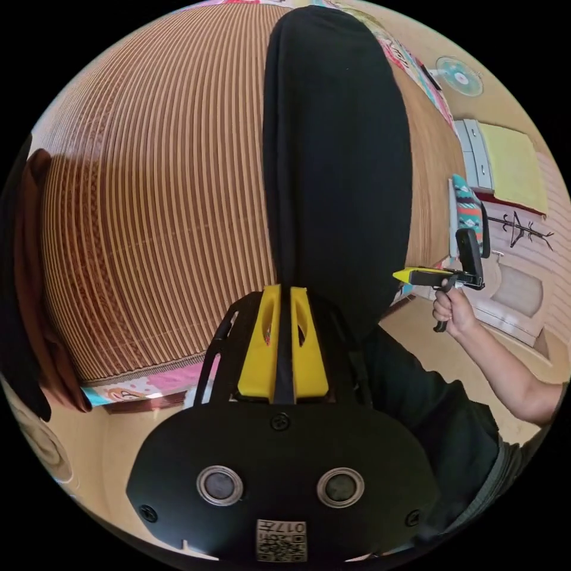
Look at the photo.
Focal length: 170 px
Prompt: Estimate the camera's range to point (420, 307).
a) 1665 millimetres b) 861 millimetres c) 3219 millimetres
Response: a

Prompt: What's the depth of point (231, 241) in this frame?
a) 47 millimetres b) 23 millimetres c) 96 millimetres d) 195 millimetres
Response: d

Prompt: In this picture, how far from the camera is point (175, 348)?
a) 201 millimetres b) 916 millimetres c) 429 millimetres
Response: a

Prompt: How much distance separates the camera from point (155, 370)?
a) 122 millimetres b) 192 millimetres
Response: b

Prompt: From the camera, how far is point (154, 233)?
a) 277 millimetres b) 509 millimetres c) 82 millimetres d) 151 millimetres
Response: d

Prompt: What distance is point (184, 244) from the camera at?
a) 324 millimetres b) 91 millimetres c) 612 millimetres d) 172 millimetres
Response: d

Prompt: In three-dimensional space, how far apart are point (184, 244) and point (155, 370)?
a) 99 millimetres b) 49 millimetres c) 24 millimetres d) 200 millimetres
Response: d

